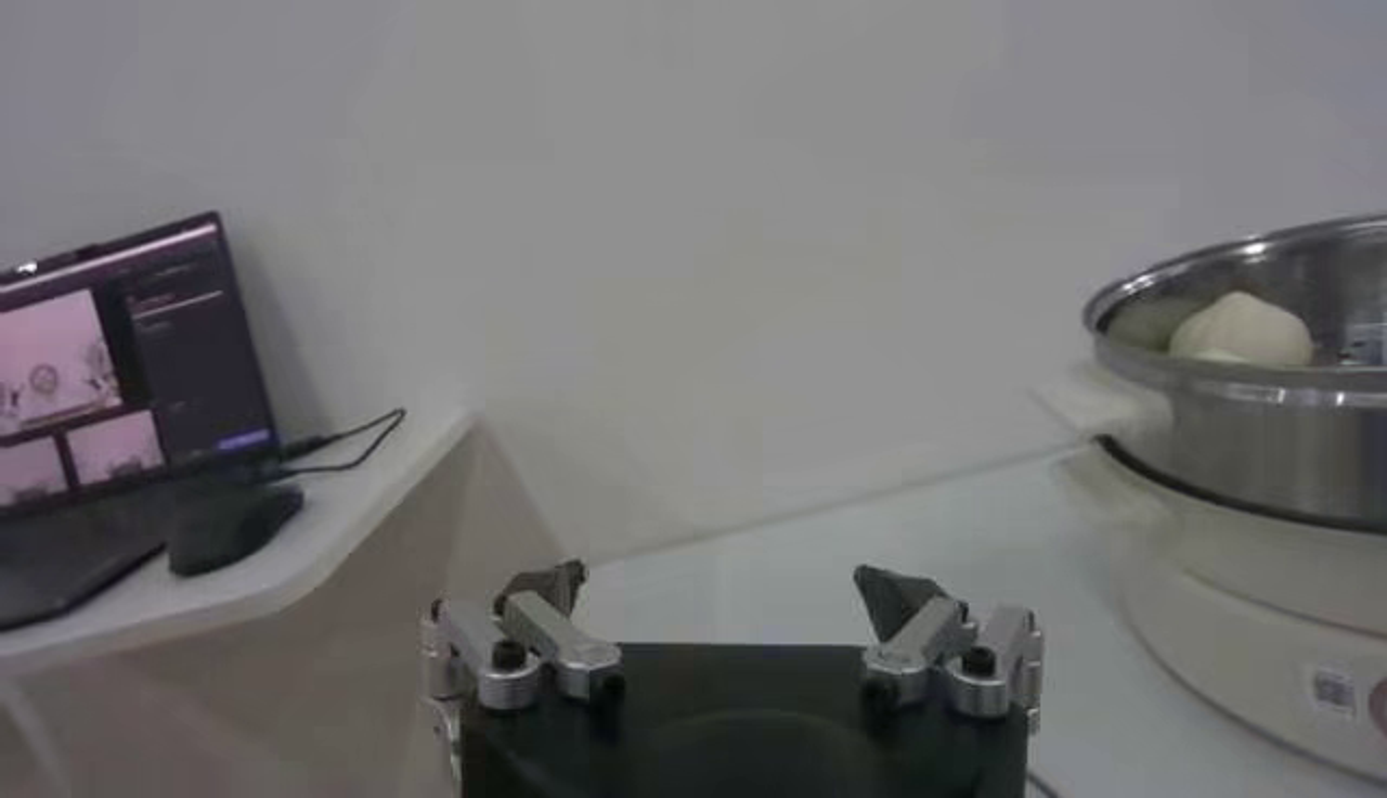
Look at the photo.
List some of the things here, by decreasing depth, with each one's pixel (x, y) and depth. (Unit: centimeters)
- black cable: [395, 417]; 72.9 cm
- black laptop: [133, 382]; 69.5 cm
- black computer mouse: [217, 532]; 47.9 cm
- white steamed bun: [1238, 326]; 45.1 cm
- white electric cooker: [1279, 625]; 34.9 cm
- metal steamer pot: [1310, 445]; 30.7 cm

